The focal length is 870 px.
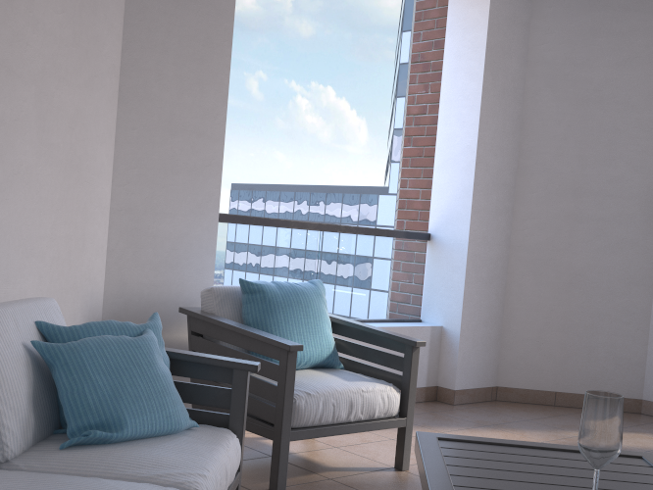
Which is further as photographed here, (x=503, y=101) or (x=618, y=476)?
(x=503, y=101)

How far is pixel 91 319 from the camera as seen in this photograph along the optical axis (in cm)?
376

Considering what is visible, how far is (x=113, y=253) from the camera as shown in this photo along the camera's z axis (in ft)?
12.9

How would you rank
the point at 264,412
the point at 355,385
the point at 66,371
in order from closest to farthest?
the point at 66,371, the point at 264,412, the point at 355,385

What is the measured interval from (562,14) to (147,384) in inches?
174

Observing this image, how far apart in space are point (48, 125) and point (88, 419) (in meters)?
1.23

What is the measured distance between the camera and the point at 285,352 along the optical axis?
11.2 ft

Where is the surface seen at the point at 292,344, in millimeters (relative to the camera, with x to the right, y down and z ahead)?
(-132, 389, 3387)

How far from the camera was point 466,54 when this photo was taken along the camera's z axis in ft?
18.7

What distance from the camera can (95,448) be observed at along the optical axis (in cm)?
230

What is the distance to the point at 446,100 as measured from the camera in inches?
228

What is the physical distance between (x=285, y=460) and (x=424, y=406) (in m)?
2.23

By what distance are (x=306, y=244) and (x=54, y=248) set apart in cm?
208

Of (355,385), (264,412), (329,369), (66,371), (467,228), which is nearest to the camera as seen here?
(66,371)

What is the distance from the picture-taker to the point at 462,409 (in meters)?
5.50

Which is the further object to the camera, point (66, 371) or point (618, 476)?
point (66, 371)

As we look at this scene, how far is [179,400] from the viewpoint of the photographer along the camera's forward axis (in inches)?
102

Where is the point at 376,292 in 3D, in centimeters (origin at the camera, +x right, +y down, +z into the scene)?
(32, 31, 556)

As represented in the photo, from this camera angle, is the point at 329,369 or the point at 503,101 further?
the point at 503,101

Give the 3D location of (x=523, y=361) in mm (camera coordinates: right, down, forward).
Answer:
(1343, 794, 5899)

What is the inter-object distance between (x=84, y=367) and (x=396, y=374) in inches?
73.7

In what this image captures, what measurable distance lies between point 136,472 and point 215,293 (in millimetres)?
1769

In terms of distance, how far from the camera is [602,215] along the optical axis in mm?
5863
